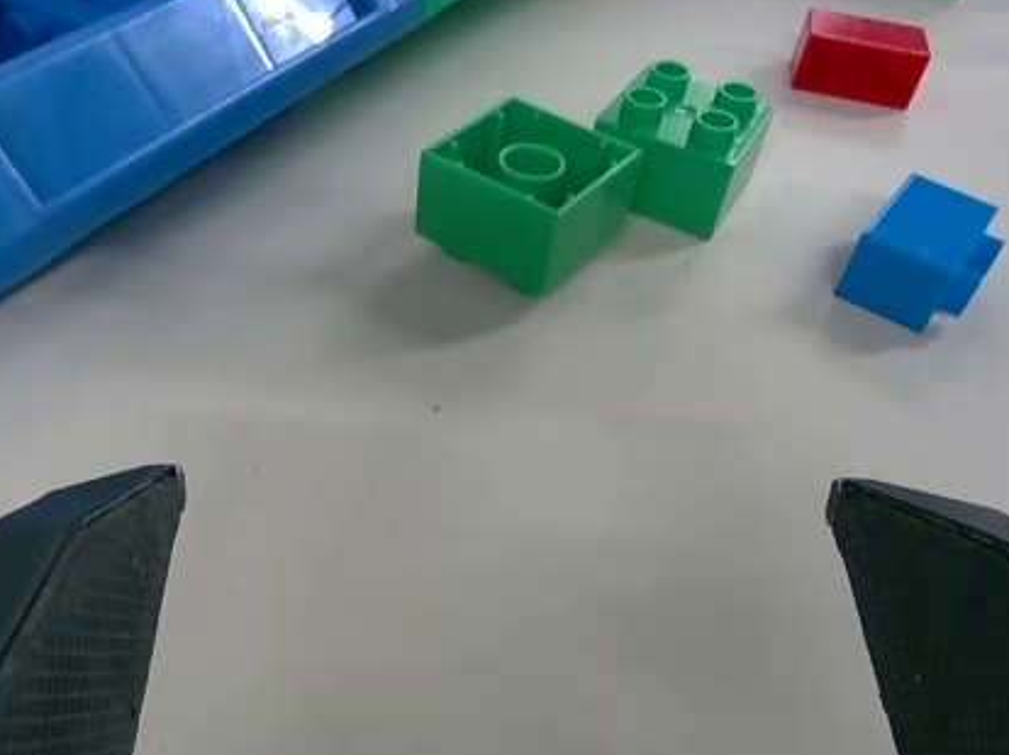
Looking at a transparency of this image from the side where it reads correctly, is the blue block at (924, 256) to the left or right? right
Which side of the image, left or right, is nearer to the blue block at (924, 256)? right
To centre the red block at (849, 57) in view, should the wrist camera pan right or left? right
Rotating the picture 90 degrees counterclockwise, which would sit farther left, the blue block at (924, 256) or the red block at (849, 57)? the red block
